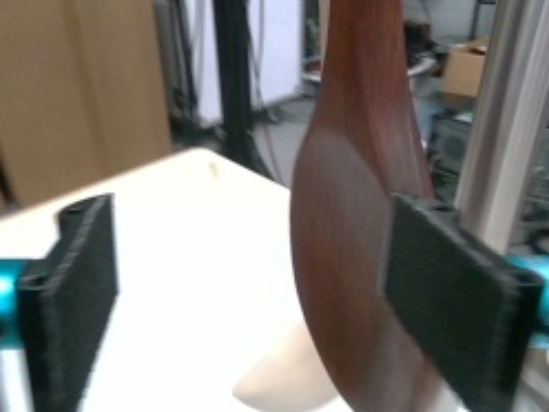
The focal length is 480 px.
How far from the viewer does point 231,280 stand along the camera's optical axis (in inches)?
19.89

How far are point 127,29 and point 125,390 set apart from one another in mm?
1873

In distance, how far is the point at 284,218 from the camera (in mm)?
633

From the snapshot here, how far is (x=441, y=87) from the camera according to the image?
2918 millimetres

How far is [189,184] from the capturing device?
2.284 feet

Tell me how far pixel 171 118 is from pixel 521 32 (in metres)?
2.363

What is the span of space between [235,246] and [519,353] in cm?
49.1

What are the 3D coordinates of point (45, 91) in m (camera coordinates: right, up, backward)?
(-0.906, 0.454, -1.796)

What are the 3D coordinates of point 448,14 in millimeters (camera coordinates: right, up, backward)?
(1152, 1292, -3455)

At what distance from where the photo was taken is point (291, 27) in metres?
2.647

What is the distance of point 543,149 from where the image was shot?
1695 millimetres

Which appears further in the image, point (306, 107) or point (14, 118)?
point (306, 107)

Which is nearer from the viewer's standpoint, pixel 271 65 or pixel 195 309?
pixel 195 309

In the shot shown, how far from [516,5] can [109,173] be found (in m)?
2.146

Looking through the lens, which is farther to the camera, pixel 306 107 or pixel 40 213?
pixel 306 107

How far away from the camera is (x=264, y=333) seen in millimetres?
440

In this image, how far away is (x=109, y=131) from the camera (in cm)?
205.3

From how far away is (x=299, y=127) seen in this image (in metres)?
2.705

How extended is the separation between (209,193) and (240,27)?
95.9 centimetres

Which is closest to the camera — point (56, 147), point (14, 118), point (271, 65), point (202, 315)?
point (202, 315)

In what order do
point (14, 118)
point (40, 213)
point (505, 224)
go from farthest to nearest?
point (14, 118) → point (40, 213) → point (505, 224)

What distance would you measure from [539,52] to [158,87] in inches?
84.71

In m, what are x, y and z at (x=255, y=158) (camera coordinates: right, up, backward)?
(-0.072, 0.168, -1.721)
